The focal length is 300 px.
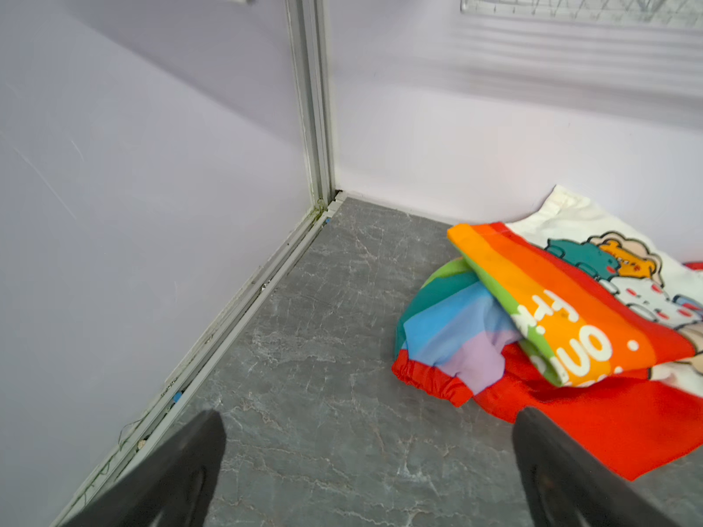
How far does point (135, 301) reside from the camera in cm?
28.9

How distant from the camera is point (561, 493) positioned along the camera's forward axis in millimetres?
73

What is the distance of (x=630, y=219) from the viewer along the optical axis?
37.5 centimetres

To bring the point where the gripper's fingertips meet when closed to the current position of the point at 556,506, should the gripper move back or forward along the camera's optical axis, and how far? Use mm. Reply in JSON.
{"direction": "back", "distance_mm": 18}

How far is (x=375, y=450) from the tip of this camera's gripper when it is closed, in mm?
198

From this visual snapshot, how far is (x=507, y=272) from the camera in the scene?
0.29 m

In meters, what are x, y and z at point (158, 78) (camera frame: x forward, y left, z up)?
(0.250, 0.160, 0.144)

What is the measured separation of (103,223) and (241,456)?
214mm

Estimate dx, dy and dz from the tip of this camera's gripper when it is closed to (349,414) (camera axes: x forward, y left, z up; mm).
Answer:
(188, 5, -84)

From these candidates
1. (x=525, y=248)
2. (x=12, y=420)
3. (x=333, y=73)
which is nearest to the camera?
(x=12, y=420)

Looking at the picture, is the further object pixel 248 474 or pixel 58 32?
pixel 248 474

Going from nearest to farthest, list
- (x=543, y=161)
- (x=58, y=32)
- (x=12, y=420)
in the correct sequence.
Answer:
(x=58, y=32) → (x=12, y=420) → (x=543, y=161)

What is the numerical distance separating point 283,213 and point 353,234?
0.12 metres

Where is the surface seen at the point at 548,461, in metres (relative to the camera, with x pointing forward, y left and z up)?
(0.077, -0.052, -0.049)

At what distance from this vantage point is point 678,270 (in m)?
0.32

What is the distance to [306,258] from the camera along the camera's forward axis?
1.368ft

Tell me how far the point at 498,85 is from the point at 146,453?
52.7cm

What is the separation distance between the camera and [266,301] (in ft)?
1.21

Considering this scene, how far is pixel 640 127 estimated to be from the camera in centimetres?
31.8

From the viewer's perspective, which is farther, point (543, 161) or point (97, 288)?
point (543, 161)

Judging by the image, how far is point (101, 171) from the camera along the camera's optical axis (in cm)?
23.2

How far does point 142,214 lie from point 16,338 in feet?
0.38

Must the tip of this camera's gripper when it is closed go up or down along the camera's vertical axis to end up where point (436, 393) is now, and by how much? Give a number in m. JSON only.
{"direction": "down", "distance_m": 0.057}

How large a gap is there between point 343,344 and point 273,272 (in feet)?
0.52

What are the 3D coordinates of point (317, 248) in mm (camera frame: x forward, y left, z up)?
(431, 49, 21)

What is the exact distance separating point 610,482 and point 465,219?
441mm

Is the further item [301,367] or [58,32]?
[301,367]
